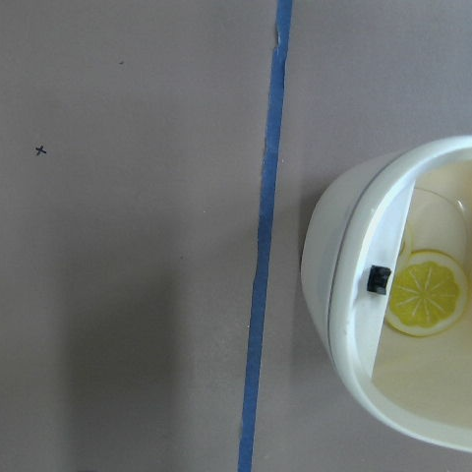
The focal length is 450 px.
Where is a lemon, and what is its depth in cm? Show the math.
Pixel: (428, 294)
Edges: (418, 336), (439, 253)
Apparent size = sqrt((439 - 418)^2 + (336 - 253)^2) = 86 px
Physical size ≈ 6.0 cm
Distance from the camera = focal length * physical size / apparent size = 450 * 6.0 / 86 = 31.4 cm
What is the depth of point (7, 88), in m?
0.329
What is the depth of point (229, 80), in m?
0.317
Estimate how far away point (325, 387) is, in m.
0.336
